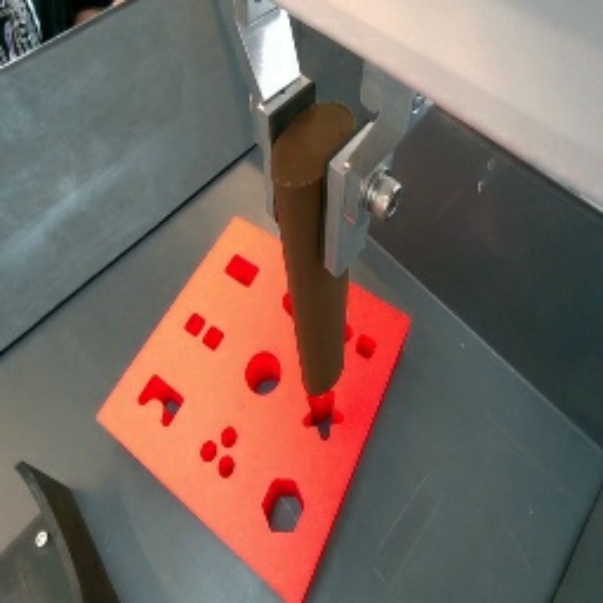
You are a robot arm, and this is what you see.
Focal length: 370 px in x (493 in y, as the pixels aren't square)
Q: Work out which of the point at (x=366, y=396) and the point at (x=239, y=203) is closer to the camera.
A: The point at (x=366, y=396)
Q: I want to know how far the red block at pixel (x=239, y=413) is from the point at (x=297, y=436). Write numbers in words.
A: Six centimetres
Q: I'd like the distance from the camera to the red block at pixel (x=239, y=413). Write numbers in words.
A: Thirty-five centimetres
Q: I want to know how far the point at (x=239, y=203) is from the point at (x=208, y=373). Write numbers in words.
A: Twenty-three centimetres
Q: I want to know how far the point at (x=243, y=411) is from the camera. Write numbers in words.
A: Thirty-five centimetres
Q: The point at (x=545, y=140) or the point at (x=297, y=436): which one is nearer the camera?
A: The point at (x=545, y=140)
